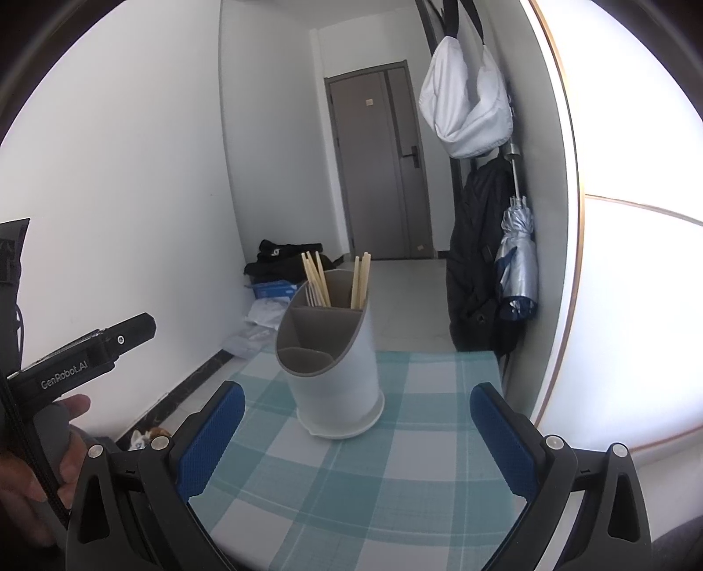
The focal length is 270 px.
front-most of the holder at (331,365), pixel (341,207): the holder at (331,365)
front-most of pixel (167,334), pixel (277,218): pixel (167,334)
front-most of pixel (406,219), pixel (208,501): pixel (208,501)
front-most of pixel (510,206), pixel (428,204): pixel (510,206)
